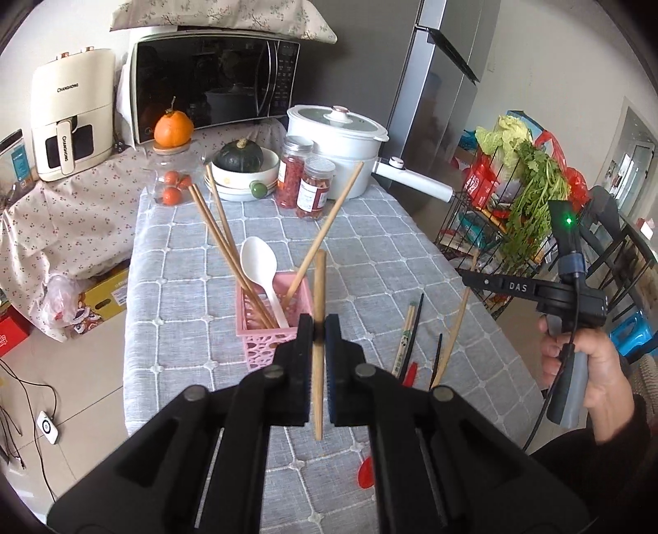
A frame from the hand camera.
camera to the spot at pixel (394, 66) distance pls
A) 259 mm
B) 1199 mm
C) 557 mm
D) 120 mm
C)
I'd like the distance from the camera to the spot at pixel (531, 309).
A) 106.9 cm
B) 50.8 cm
A)
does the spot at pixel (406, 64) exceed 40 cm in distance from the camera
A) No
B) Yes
B)
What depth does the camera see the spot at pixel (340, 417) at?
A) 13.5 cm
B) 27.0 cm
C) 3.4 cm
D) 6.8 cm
D)
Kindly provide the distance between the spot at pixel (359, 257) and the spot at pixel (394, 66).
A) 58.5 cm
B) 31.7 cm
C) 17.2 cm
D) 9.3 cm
A)
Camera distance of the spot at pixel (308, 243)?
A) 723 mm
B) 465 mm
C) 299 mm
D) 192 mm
B)
